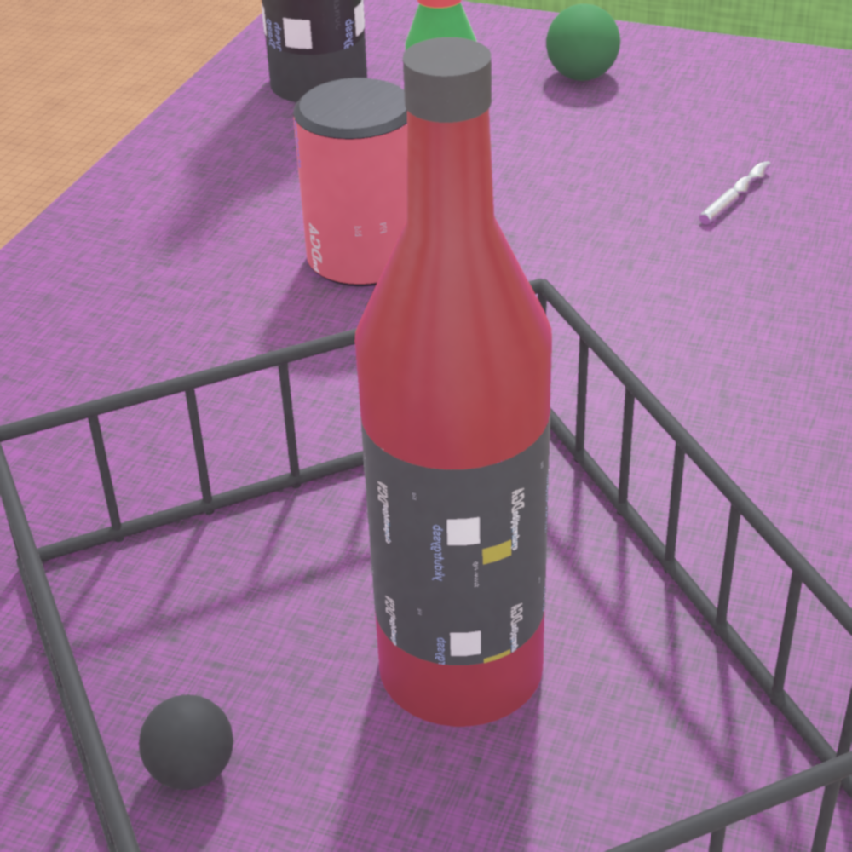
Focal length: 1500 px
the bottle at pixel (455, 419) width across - 7.4 centimetres
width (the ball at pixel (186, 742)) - 3.9 centimetres
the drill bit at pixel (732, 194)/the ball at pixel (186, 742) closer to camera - The ball
